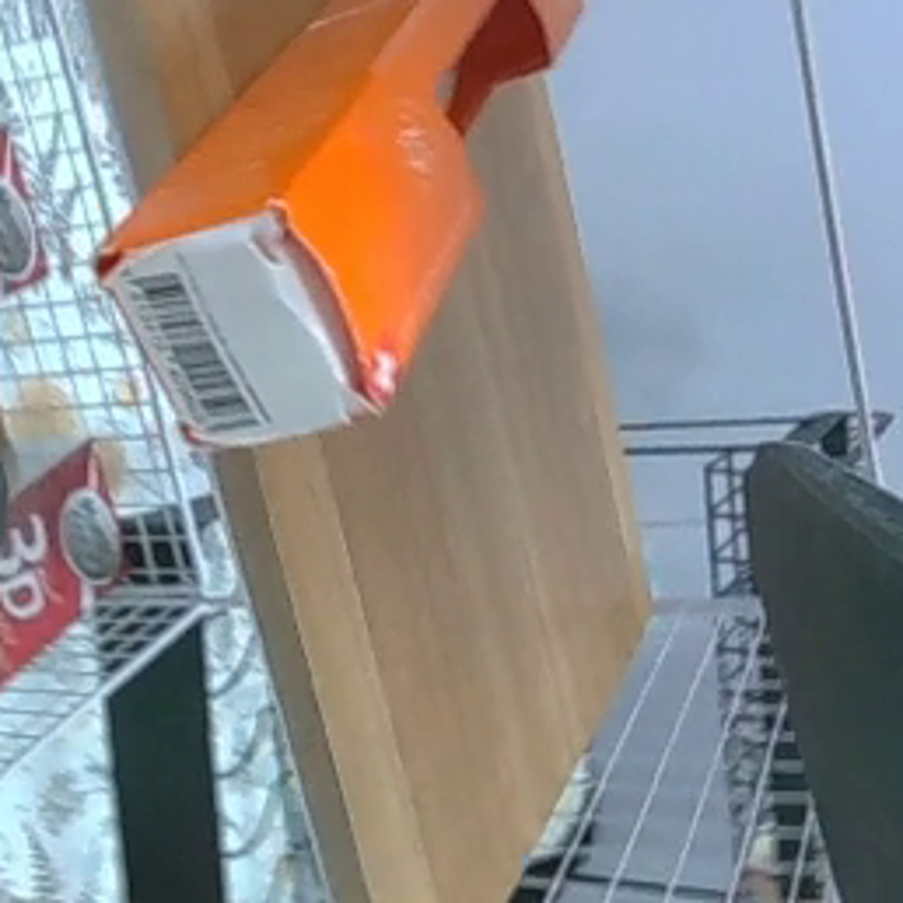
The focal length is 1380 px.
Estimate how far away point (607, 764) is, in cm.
92.4
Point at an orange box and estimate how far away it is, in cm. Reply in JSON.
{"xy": [281, 274], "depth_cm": 18.6}
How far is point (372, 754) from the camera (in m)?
0.25
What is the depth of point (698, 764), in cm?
89.6
